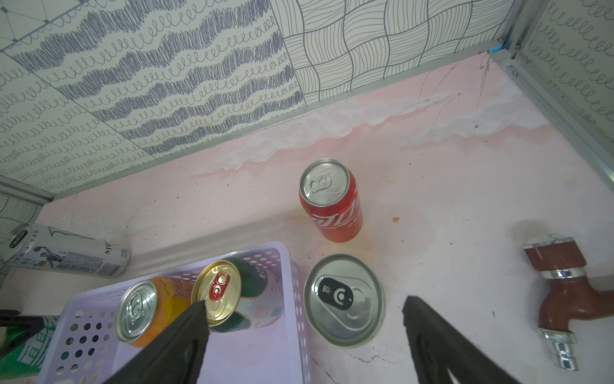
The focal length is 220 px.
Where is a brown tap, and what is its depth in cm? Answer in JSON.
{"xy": [559, 264], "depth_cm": 20.6}
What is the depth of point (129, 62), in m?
0.365
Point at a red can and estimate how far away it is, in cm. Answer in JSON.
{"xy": [329, 188], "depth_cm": 22.3}
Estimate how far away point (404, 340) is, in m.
0.240
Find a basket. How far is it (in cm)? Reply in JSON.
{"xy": [261, 355], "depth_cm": 27.4}
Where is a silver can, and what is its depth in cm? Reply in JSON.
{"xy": [103, 256], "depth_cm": 37.1}
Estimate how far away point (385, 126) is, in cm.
37.3
